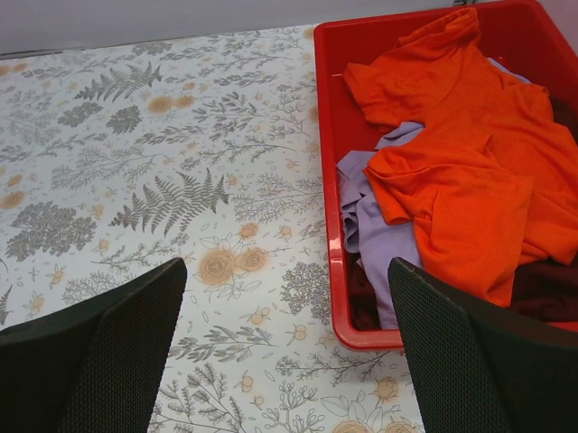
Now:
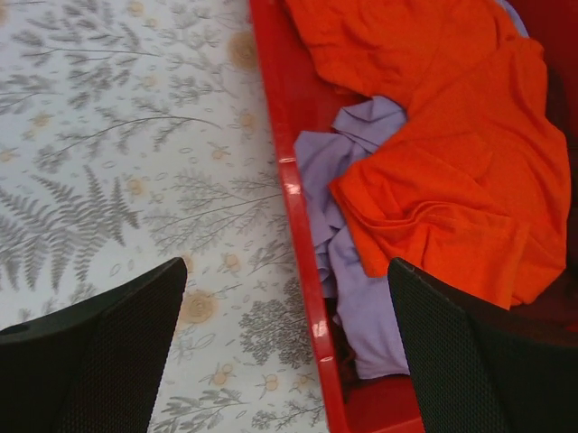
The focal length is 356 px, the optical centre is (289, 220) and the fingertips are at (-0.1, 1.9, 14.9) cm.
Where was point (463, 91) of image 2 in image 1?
[470, 109]
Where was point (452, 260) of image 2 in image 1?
[460, 205]
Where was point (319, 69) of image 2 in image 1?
[367, 116]
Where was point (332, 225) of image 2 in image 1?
[362, 192]
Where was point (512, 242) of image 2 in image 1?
[517, 192]
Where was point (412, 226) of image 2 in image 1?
[419, 176]
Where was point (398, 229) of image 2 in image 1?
[407, 177]
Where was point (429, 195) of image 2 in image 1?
[435, 160]
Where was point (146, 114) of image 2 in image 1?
[251, 143]
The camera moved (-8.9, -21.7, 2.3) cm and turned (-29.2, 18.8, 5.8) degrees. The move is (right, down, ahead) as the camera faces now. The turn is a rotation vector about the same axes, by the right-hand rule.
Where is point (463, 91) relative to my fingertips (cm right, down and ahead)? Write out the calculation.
Match in image 1: (470, 109)
Lens distortion: small
Without the rotation = (470, 109) rotated by (29.2, -18.8, -5.8) degrees = (351, -141)
Shift in y = -141 − 91 = -232 px
Pixels from centre = -141 − 220 = -361 px
Depth = (focal length × move down − pixels from centre × move ahead) ÷ shift = (356 × (-21.7) − (-361) × 2.3) ÷ (-232) = (-7725.2 − (-830.3)) ÷ (-232) = -6894.9 ÷ (-232) = 29.7 cm
Right of the camera ≈ 14.7 cm
Down from the camera ≈ -10.9 cm
Offset = (right, down, depth) − fingertips = (14.7, -10.9, 29.7) − (-0.1, 1.9, 14.9) = (14.8, -12.8, 14.8) cm
Would the fingertips close on that exact spot? no
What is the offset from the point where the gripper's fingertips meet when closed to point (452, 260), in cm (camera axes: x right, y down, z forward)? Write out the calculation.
Match in image 1: (460, 205)
Lens distortion: small
Without the rotation = (460, 205) rotated by (29.2, -18.8, -5.8) degrees = (334, -2)
Shift in y = -2 − 260 = -262 px
Pixels from centre = -2 − 220 = -222 px
Depth = (focal length × move down − pixels from centre × move ahead) ÷ shift = (356 × (-21.7) − (-222) × 2.3) ÷ (-262) = (-7725.2 − (-510.6)) ÷ (-262) = -7214.6 ÷ (-262) = 27.5 cm
Right of the camera ≈ 12.8 cm
Down from the camera ≈ 3.1 cm
Offset = (right, down, depth) − fingertips = (12.8, 3.1, 27.5) − (-0.1, 1.9, 14.9) = (12.9, 1.2, 12.6) cm
Would the fingertips close on that exact spot? no
